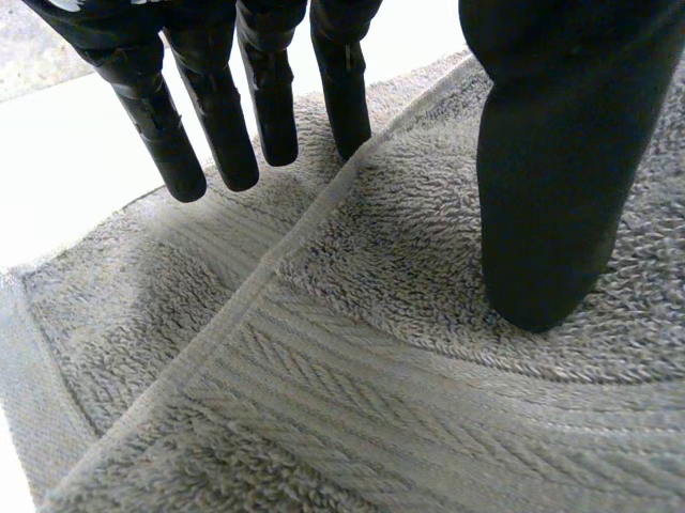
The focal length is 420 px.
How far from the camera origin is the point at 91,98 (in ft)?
1.646

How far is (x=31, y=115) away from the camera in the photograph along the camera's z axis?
485 millimetres

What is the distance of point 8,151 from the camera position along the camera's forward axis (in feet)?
1.403

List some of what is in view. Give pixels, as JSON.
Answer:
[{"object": "towel", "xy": [374, 354]}]

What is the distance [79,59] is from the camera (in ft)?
1.832
